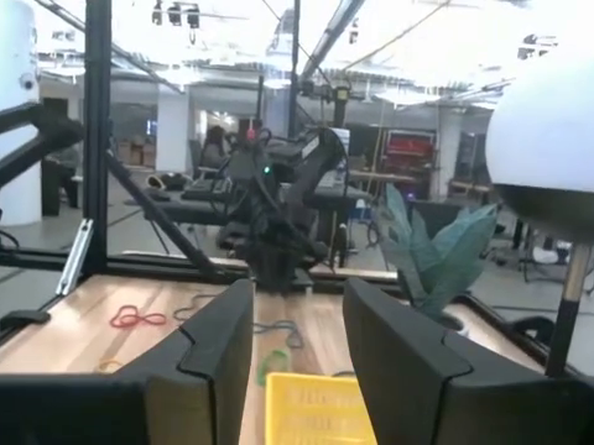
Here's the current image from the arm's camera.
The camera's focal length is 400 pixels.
1. how far left right up down to get on the yellow bin located at 316,412
A rough figure will do. Reply in plain English.
Just 38 mm right and 233 mm down.
2. Along the approach direction, how far must the gripper still advance to reach the yellow bin located at 316,412? A rough figure will do. Reply in plain English.
188 mm more.
